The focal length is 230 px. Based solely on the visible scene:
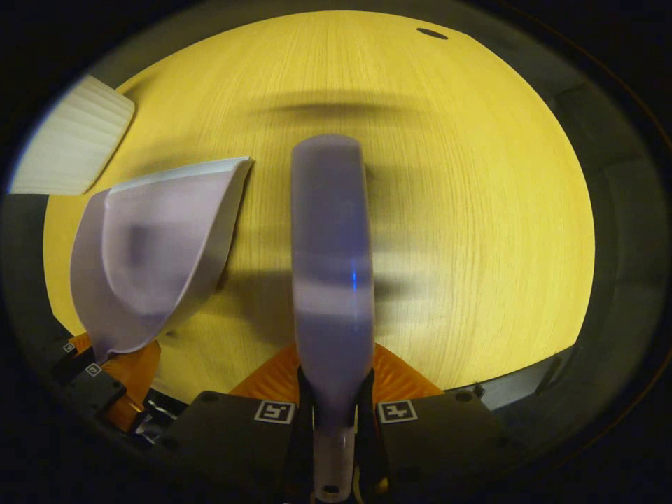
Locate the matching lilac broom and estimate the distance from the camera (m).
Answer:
(330, 258), 0.090 m

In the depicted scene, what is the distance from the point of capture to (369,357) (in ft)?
0.307

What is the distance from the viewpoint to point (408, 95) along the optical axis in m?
0.130

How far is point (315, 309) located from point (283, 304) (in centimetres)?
5.8

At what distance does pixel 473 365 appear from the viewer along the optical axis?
0.136 metres

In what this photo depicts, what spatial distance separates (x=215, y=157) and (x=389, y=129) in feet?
0.428

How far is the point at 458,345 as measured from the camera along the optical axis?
0.136 m

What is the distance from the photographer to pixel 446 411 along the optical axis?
52mm

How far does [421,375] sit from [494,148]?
0.622 feet

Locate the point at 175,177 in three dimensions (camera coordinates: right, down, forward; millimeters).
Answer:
(-134, -72, 142)

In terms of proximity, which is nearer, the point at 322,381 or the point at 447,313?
the point at 322,381

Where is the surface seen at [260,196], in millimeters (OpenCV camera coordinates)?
(-50, -42, 139)

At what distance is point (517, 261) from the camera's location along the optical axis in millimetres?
131

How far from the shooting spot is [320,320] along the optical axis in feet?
0.295

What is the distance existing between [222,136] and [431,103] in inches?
6.69

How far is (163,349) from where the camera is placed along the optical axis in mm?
151

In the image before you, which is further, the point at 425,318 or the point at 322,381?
the point at 425,318

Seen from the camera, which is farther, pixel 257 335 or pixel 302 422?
pixel 257 335
